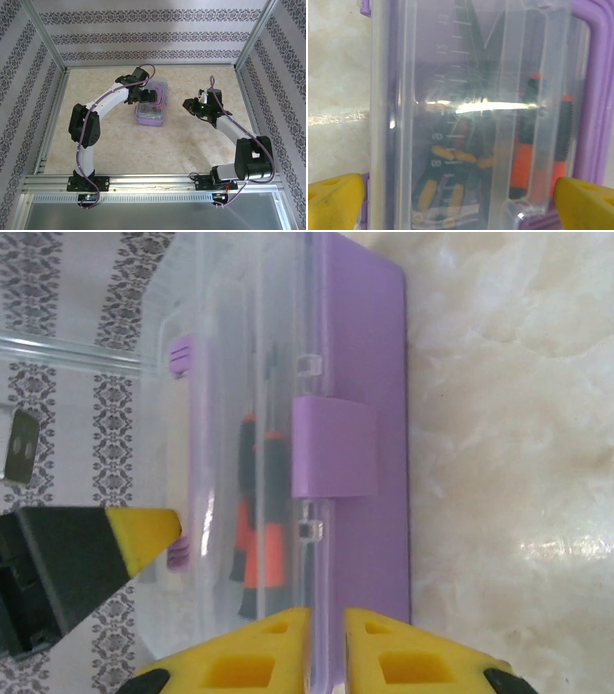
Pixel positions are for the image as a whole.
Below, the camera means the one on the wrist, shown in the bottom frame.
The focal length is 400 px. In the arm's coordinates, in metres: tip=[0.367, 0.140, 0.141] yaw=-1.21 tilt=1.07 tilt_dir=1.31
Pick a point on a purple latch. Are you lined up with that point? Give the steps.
Purple latch: pixel (333, 449)
Where the gripper would land, going straight down: (582, 572)
Offset right in the image ≈ -0.078 m
Offset up in the image ≈ 0.056 m
Image right, in the arm's axes = (cos(yaw), sin(yaw)) = (cos(-1.21), sin(-1.21)) = (0.353, -0.936)
Image up, in the arm's axes = (-sin(yaw), cos(yaw)) = (0.936, 0.353)
Move = offset right × image right + offset up × image up = -0.078 × (0.353, -0.936) + 0.056 × (0.936, 0.353) = (0.025, 0.093) m
Goal = tip + move = (0.367, 0.140) + (0.025, 0.093) = (0.392, 0.233) m
Distance to move = √(0.025² + 0.093²) = 0.096 m
Lined up (within 0.02 m)? 0.096 ≥ 0.02, so no
